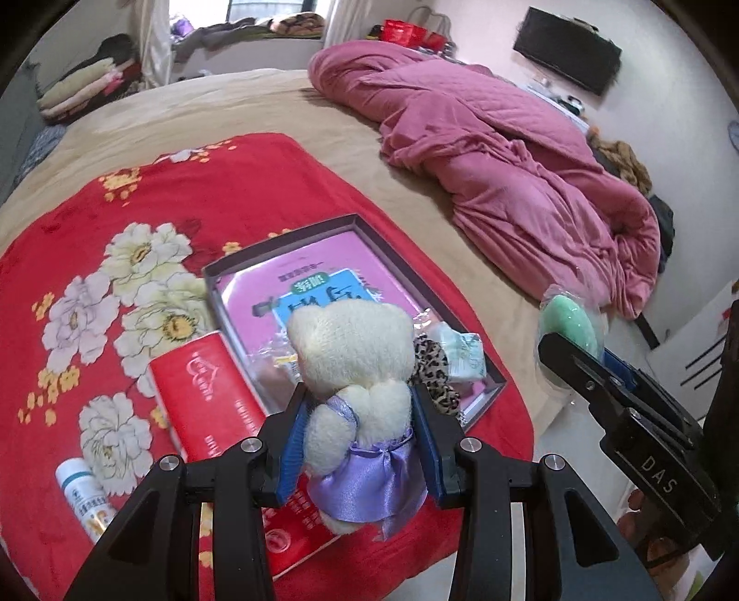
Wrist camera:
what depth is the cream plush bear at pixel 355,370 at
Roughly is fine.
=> Approx. 10 centimetres.
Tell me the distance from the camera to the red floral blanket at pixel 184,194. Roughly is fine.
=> Approx. 39 centimetres.
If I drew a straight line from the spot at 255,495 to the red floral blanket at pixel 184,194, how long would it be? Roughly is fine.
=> Approx. 50 centimetres.
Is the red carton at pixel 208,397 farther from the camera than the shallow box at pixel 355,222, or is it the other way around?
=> The shallow box.
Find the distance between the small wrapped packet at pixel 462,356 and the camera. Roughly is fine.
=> Approx. 26 centimetres.
